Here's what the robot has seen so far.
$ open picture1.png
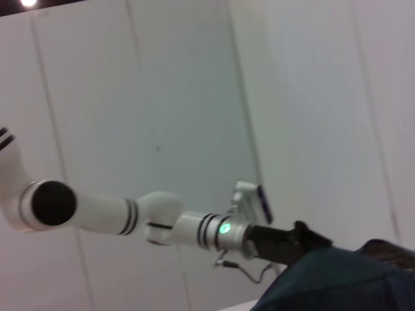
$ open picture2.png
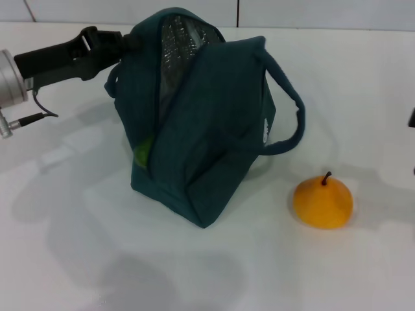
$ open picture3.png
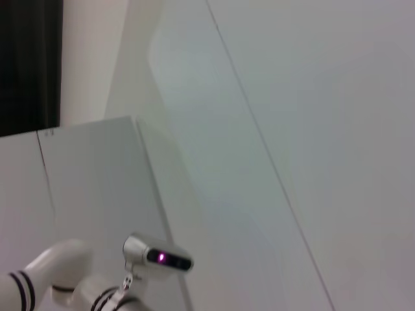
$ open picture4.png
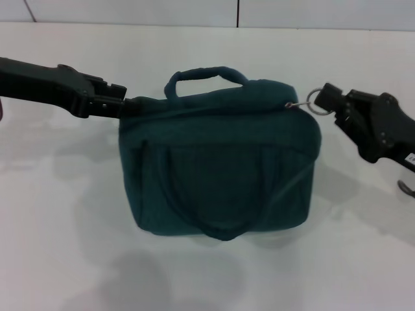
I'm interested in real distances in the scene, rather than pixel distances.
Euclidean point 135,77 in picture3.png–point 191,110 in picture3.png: 1.5 feet
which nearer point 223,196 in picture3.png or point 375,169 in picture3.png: point 375,169 in picture3.png
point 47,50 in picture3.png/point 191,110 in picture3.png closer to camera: point 191,110 in picture3.png
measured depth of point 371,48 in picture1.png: 2.2 feet
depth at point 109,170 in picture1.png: 4.8 feet
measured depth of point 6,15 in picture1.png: 4.8 feet
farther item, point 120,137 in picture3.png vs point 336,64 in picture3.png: point 120,137 in picture3.png
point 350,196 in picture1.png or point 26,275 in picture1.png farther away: point 26,275 in picture1.png
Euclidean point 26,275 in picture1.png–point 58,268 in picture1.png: 0.4 feet
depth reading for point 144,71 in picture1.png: 4.8 feet
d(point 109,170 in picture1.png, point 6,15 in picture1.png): 2.2 feet
